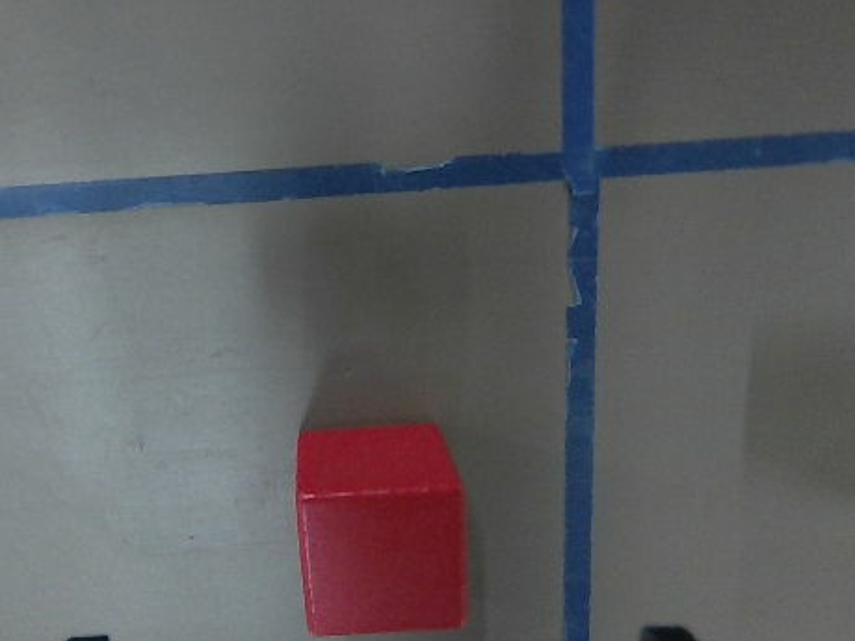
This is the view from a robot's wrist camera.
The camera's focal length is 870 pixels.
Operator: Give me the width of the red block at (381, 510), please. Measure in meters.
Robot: 0.047 meters
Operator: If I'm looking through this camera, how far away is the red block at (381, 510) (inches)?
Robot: 9.8 inches
